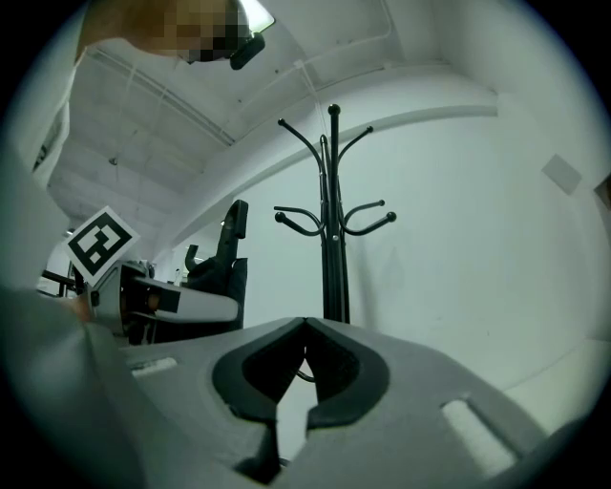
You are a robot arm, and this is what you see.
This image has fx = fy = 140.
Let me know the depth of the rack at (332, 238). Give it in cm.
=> 30.1 cm
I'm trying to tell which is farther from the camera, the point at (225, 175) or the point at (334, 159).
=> the point at (225, 175)
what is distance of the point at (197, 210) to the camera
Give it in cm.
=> 195.9 cm
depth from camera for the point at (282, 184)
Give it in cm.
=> 100.1 cm
